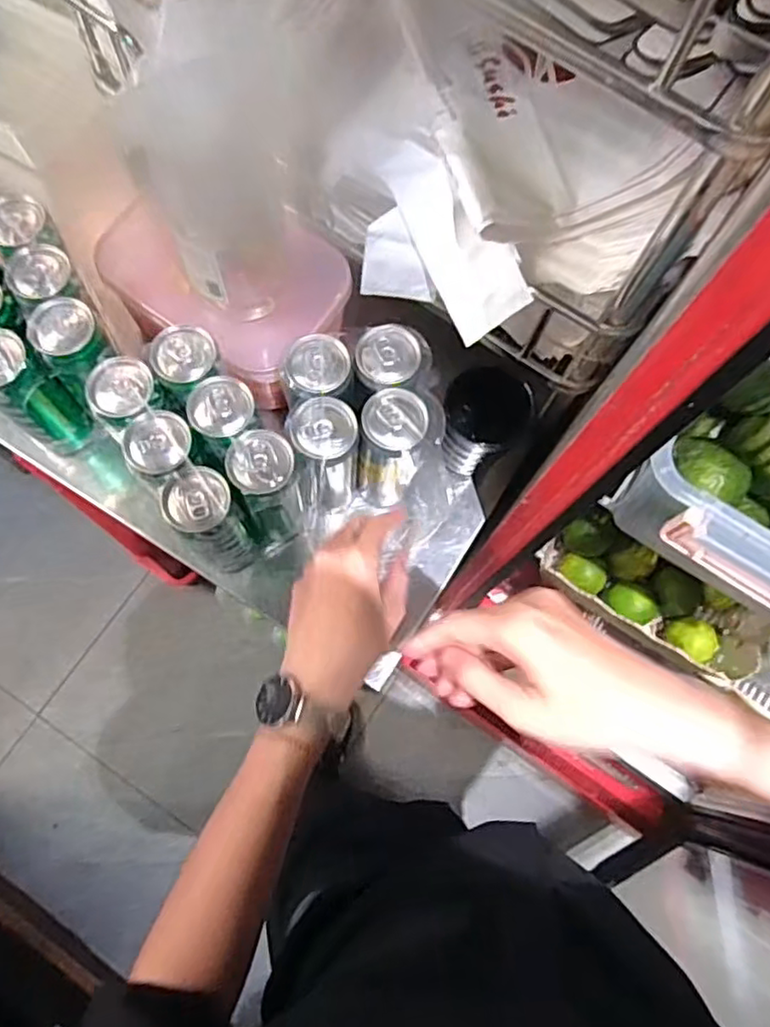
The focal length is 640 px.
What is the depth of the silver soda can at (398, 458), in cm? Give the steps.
Edges: (391, 388), (386, 511)
Actual size: about 11.1 cm
Apparent size = sqrt((391 - 386)^2 + (511 - 388)^2) = 123 px
Depth = focal length * actual size / apparent size = 640 * 11.1 / 123 = 57.8 cm
